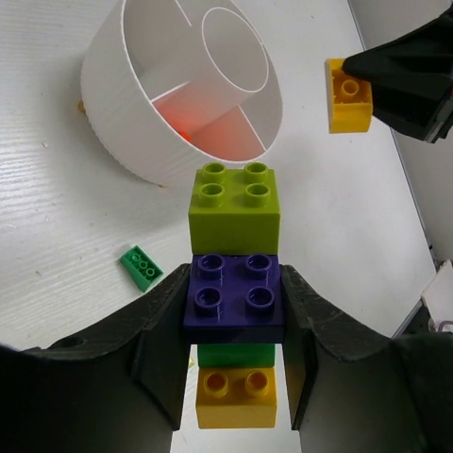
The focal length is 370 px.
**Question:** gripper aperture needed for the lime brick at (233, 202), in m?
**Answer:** 0.032 m.

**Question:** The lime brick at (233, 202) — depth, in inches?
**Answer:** 5.2 in.

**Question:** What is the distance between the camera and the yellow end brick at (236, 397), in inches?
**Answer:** 5.5 in.

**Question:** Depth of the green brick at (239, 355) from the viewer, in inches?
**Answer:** 5.4 in.

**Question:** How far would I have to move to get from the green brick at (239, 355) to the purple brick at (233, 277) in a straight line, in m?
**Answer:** 0.032 m.

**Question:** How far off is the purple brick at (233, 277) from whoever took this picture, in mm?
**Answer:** 128 mm.

